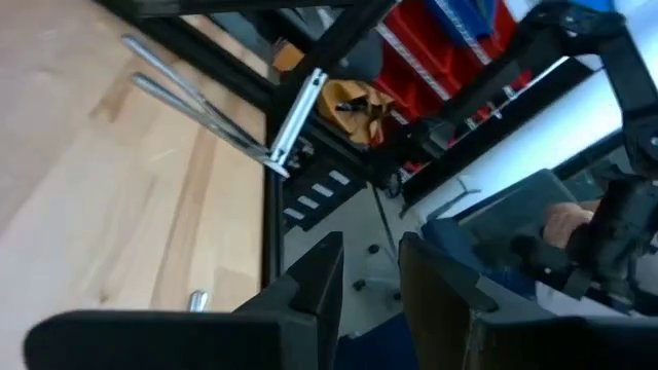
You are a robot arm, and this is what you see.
Question: How far is the spot at (214,190) from me, looking through this camera (inches)?
Answer: 13.9

Question: Give me the direct distance from the spot at (206,51) to the spot at (165,71). (in inches)
Answer: 3.5

Question: Does the spot at (190,283) or the spot at (206,51) sit farther from the camera?
Answer: spot at (206,51)

